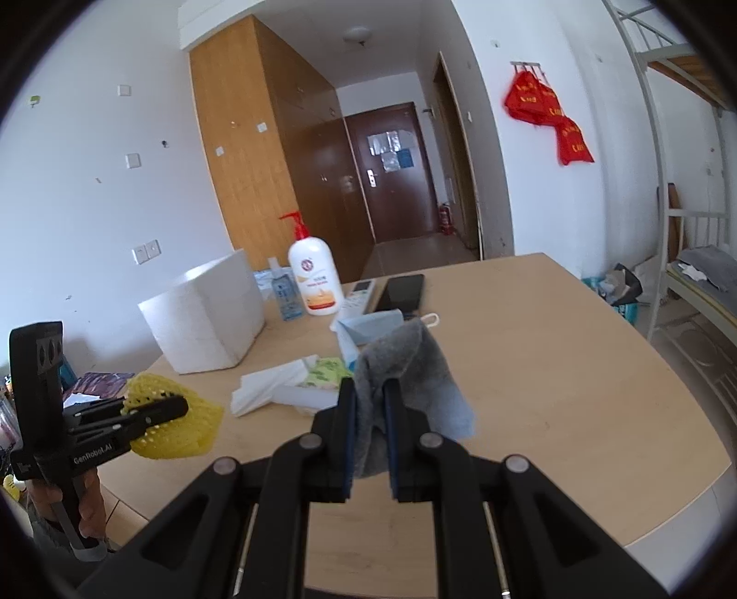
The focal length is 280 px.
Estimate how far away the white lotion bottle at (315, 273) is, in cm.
51.1
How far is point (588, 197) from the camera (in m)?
1.25
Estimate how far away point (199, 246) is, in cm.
149.4
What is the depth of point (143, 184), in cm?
103.6
